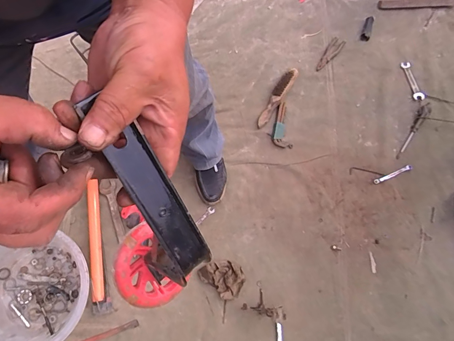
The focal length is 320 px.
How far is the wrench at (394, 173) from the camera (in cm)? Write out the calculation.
Opposite edges: (373, 183), (411, 166)
True size across the view ≈ 13.6 cm
Size in the image = √((411 - 373)² + (183 - 166)²) = 42 px
Depth = focal length × true size / size in the image = 320 × 13.6 / 42 = 103.6 cm
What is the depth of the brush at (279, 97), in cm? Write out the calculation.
Opposite edges: (294, 68), (257, 127)
True size across the view ≈ 25.0 cm
Size in the image = √((294 - 257)² + (127 - 68)²) = 70 px
Depth = focal length × true size / size in the image = 320 × 25.0 / 70 = 114.3 cm
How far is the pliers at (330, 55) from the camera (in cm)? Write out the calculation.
Opposite edges: (340, 39), (316, 71)
True size across the view ≈ 15.0 cm
Size in the image = √((340 - 316)² + (71 - 39)²) = 40 px
Depth = focal length × true size / size in the image = 320 × 15.0 / 40 = 120.0 cm
